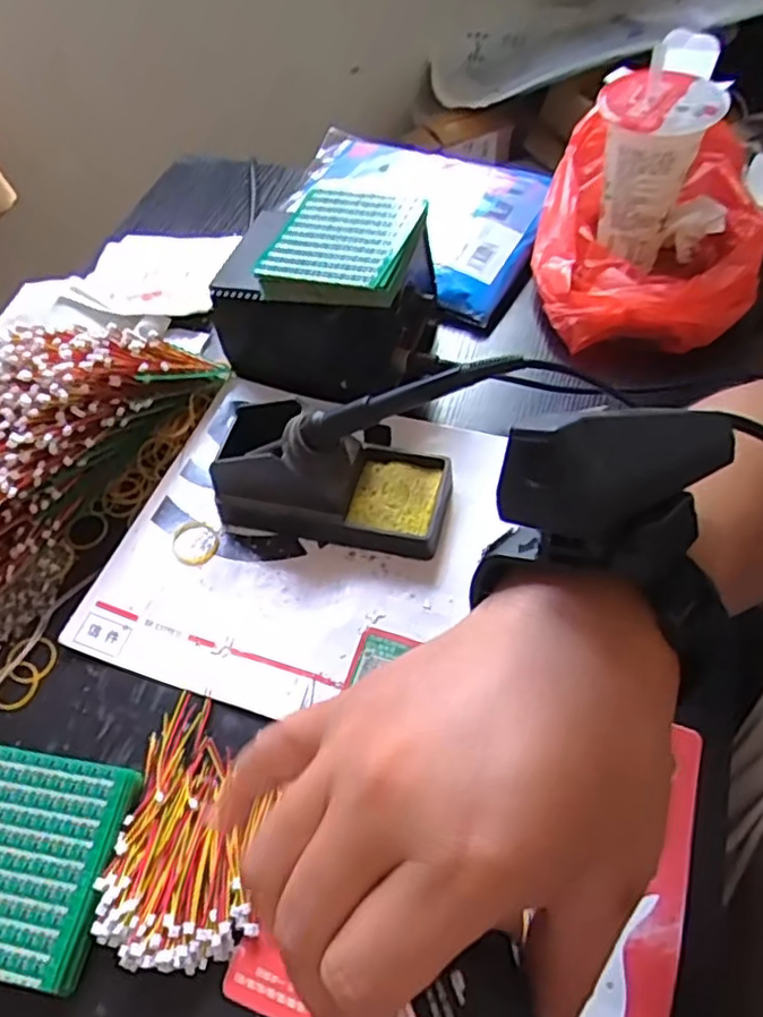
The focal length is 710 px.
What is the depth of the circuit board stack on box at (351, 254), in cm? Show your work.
Opposite edges: (260, 255), (413, 255)
Actual size ~ 10.9 cm
Apparent size = 413 - 260 = 153 px
Depth = focal length * actual size / apparent size = 710 * 10.9 / 153 = 50.6 cm
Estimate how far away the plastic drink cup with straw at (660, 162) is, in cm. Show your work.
Opposite edges: (680, 29), (680, 263)
Actual size ~ 18.2 cm
Apparent size = 263 - 29 = 234 px
Depth = focal length * actual size / apparent size = 710 * 18.2 / 234 = 55.2 cm
